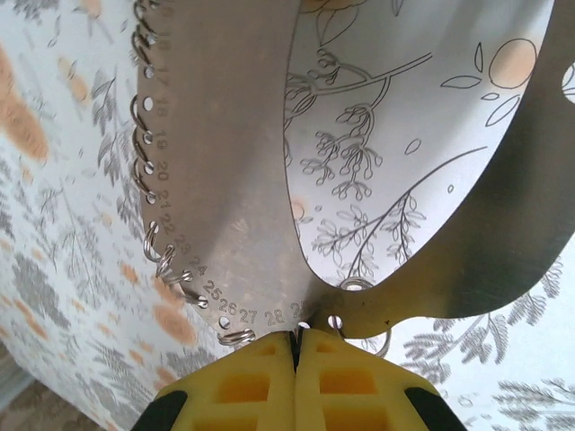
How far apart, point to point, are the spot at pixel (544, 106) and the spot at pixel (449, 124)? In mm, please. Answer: 24 millimeters.
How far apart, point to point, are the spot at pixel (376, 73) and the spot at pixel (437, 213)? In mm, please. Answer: 54 millimeters.
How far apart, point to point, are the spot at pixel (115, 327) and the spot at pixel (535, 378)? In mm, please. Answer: 332 millimeters.
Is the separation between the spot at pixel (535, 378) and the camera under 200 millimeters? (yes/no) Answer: Yes.
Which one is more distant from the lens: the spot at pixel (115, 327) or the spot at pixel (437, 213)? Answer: The spot at pixel (115, 327).
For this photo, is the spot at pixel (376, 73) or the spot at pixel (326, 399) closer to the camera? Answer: The spot at pixel (326, 399).
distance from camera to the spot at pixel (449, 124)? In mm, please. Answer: 110 millimeters.
